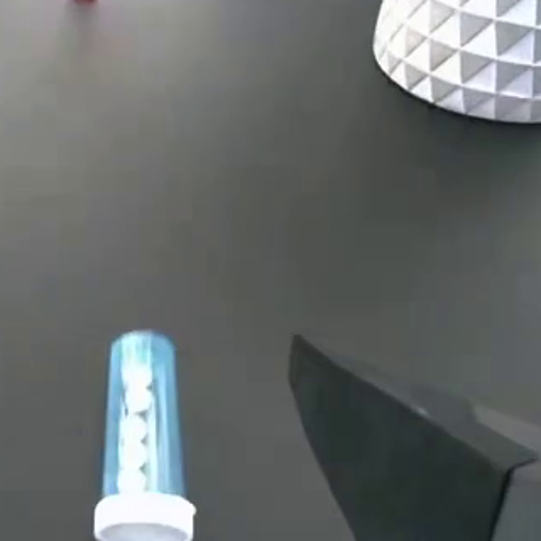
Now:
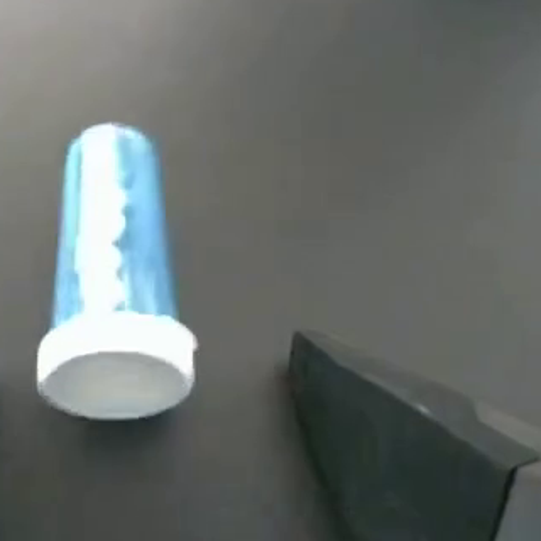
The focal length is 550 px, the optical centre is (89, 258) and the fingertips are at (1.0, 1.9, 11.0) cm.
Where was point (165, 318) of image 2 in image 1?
[177, 498]
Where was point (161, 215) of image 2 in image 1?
[176, 409]
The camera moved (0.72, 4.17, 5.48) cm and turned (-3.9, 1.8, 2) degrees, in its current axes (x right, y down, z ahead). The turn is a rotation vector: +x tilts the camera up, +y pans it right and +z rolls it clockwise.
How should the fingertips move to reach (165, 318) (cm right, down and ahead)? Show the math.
Match in image 1: (177, 498)
Lens distortion: small
With the camera's turn undone = (177, 498) rotated by (3.9, -1.8, -2) degrees = (165, 451)
Disparity in y = 451 − 318 = 133 px
Pixels from centre = 451 − 258 = 193 px
Depth = (focal length × move down − pixels from centre × move ahead) ÷ disparity = (550 × 4.17 − 193 × 5.48) ÷ 133 = (2293.5 − 1057.64) ÷ 133 = 1235.86 ÷ 133 = 9.3 cm
Right of the camera = (x − centre x) × depth ÷ focal length = (165 − 89) × 9.3 ÷ 550 = 1.3 cm
Down from the camera = (y − centre y) × depth ÷ focal length = (318 − 258) × 9.3 ÷ 550 = 1.0 cm
From the fingertips = (right, down, depth) − fingertips = (1.3, 1.0, 9.3) − (1.0, 1.9, 11.0) = (0.3, -0.9, -1.7) cm
Would closing now pinch that exact spot? maybe
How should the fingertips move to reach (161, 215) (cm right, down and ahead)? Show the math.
Match in image 1: (176, 409)
Lens distortion: small
With the camera's turn undone = (176, 409) rotated by (3.9, -1.8, -2) degrees = (162, 366)
Disparity in y = 366 − 215 = 151 px
Pixels from centre = 366 − 258 = 108 px
Depth = (focal length × move down − pixels from centre × move ahead) ÷ disparity = (550 × 4.17 − 108 × 5.48) ÷ 151 = (2293.5 − 591.84) ÷ 151 = 1701.66 ÷ 151 = 11.3 cm
Right of the camera = (x − centre x) × depth ÷ focal length = (161 − 89) × 11.3 ÷ 550 = 1.5 cm
Down from the camera = (y − centre y) × depth ÷ focal length = (215 − 258) × 11.3 ÷ 550 = -0.9 cm
From the fingertips = (right, down, depth) − fingertips = (1.5, -0.9, 11.3) − (1.0, 1.9, 11.0) = (0.5, -2.8, 0.3) cm
Would closing now pinch that exact spot? no
